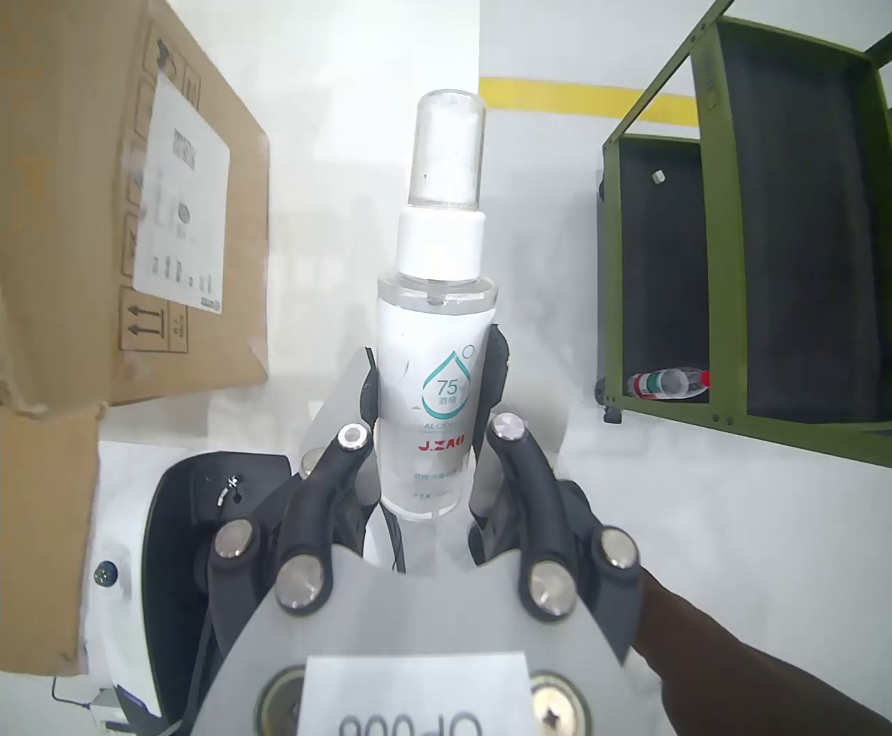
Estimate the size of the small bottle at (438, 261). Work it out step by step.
Real span ≈ 14.3 cm
Opposite edges: (427, 518), (446, 91)
Span in pixels = √((446 − 427)² + (518 − 91)²) = 427 px
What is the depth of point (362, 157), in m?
0.300
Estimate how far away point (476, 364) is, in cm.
11.0
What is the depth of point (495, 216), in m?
0.880
